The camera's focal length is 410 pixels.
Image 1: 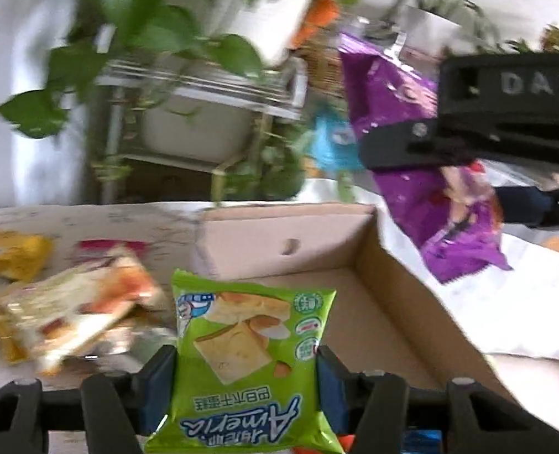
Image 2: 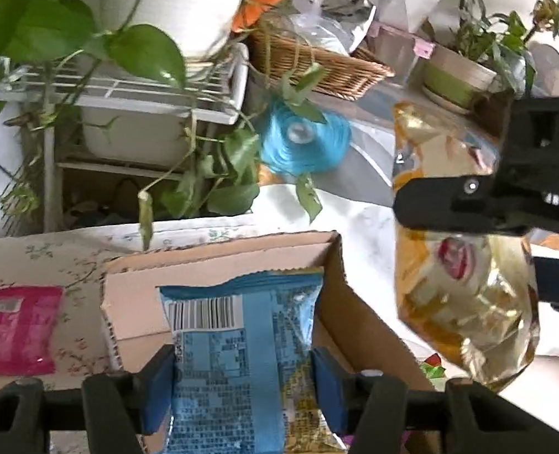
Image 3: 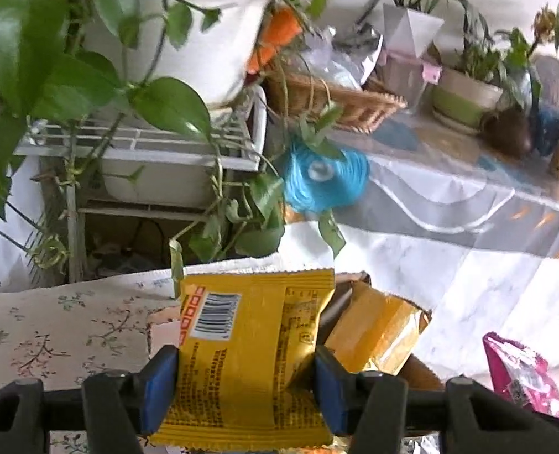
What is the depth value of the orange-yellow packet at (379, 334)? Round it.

0.28 m

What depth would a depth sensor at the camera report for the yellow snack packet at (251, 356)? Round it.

0.13 m

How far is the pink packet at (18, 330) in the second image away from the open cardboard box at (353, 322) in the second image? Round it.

0.27 m

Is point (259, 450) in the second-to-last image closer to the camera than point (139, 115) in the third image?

yes

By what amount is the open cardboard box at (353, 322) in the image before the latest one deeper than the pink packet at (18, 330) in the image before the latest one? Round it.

0.07 m

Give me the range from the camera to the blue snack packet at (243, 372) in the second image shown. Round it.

0.13 m

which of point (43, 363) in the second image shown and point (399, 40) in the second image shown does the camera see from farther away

point (399, 40) in the second image shown

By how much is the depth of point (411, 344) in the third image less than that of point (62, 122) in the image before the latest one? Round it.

0.25 m

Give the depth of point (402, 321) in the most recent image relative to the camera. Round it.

0.29 m

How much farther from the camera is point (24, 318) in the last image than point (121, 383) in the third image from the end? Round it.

0.24 m

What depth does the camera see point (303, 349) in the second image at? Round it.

0.14 m

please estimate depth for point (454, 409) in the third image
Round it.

0.08 m

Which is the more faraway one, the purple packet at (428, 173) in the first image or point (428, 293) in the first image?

point (428, 293) in the first image

